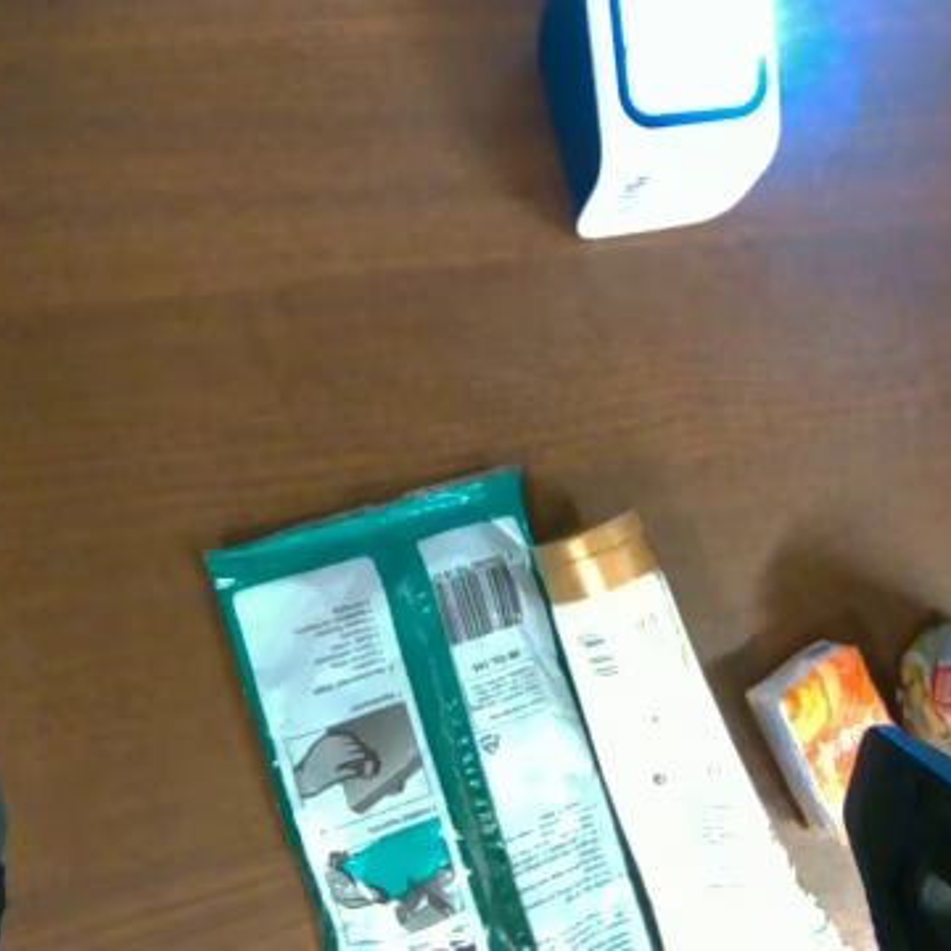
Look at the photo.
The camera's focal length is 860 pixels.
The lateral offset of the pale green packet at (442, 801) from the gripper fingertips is 0.4 cm right.
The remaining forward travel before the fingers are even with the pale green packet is 18.7 cm.
